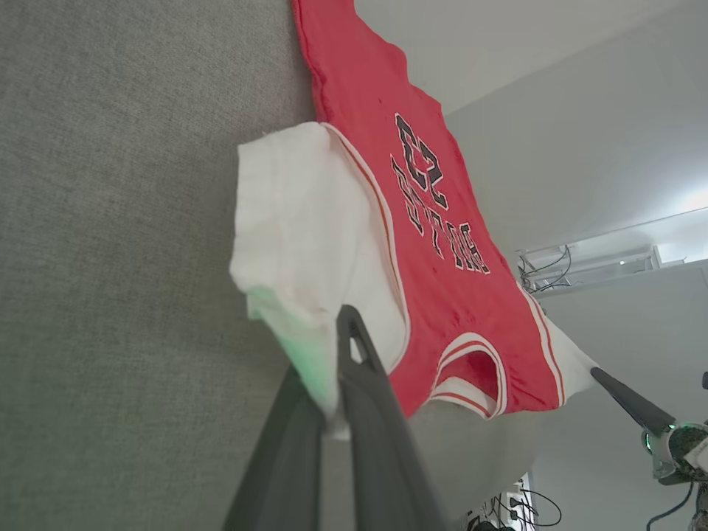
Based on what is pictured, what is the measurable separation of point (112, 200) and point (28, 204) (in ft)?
0.09

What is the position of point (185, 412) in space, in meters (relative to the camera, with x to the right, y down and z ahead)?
(-0.072, 0.062, 0.151)

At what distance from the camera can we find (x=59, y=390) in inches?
4.68

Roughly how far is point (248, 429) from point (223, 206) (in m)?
0.11

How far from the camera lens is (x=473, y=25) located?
577 mm

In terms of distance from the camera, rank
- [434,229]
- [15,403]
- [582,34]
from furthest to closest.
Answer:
[582,34] → [434,229] → [15,403]

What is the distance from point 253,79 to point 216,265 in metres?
0.11

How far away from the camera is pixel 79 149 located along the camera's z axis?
130 millimetres

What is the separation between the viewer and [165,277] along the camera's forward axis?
0.492 feet

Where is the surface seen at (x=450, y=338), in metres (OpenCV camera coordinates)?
(0.070, 0.054, 0.270)

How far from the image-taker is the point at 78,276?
4.96 inches

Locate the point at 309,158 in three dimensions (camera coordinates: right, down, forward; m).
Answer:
(-0.019, -0.044, 0.147)

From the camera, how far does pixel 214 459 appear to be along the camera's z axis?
0.16 m

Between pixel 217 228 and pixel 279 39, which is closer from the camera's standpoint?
pixel 217 228

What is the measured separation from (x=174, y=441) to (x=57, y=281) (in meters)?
0.08

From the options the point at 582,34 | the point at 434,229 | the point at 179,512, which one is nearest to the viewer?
the point at 179,512

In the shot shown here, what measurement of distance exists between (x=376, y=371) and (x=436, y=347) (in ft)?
0.61

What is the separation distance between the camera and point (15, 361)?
110 mm

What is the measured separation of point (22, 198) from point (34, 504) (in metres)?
0.10

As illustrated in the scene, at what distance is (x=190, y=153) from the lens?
0.542 feet

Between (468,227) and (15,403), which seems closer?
(15,403)

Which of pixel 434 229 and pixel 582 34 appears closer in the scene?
pixel 434 229

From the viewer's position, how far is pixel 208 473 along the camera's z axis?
157 millimetres
